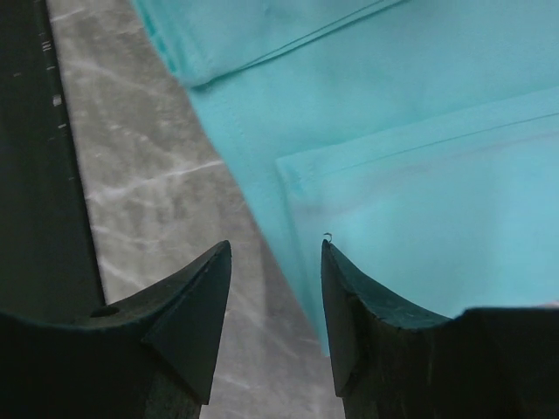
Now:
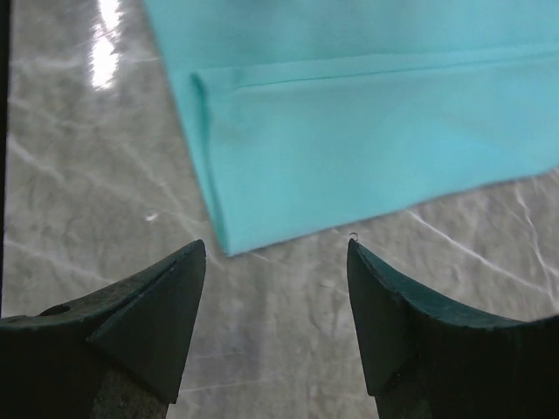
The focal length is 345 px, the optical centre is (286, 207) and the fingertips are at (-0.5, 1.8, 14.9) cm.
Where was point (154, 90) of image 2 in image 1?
[203, 198]
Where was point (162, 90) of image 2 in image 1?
[211, 196]
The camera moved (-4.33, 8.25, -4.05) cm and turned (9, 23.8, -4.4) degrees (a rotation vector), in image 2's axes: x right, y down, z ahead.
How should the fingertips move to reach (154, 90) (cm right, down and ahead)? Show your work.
In image 1: (203, 198)
Lens distortion: small
Corrected for the turn = (203, 198) rotated by (-9, -23.8, 4.4) degrees = (20, 243)
Parallax in y = 243 − 90 = 153 px
Pixels from centre = 243 − 207 = 36 px
Depth = (focal length × move down − pixels from centre × move ahead) / parallax = (345 × 8.25 − 36 × (-4.05)) / 153 = (2846.25 − (-145.8)) / 153 = 2992.05 / 153 = 19.6 cm
Right of the camera = (x − centre x) × depth / focal length = (154 − 286) × 19.6 / 345 = -7.5 cm
Down from the camera = (y − centre y) × depth / focal length = (90 − 207) × 19.6 / 345 = -6.6 cm
Offset = (right, down, depth) − fingertips = (-7.5, -6.6, 19.6) − (-0.5, 1.8, 14.9) = (-7.0, -8.4, 4.7) cm
Would the fingertips close on that exact spot? no
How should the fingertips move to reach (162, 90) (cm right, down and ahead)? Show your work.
In image 1: (211, 196)
Lens distortion: small
Corrected for the turn = (211, 196) rotated by (-9, -23.8, 4.4) degrees = (32, 241)
Parallax in y = 241 − 90 = 151 px
Pixels from centre = 241 − 207 = 34 px
Depth = (focal length × move down − pixels from centre × move ahead) / parallax = (345 × 8.25 − 34 × (-4.05)) / 151 = (2846.25 − (-137.7)) / 151 = 2983.95 / 151 = 19.8 cm
Right of the camera = (x − centre x) × depth / focal length = (162 − 286) × 19.8 / 345 = -7.1 cm
Down from the camera = (y − centre y) × depth / focal length = (90 − 207) × 19.8 / 345 = -6.7 cm
Offset = (right, down, depth) − fingertips = (-7.1, -6.7, 19.8) − (-0.5, 1.8, 14.9) = (-6.6, -8.5, 4.9) cm
Would the fingertips close on that exact spot? no
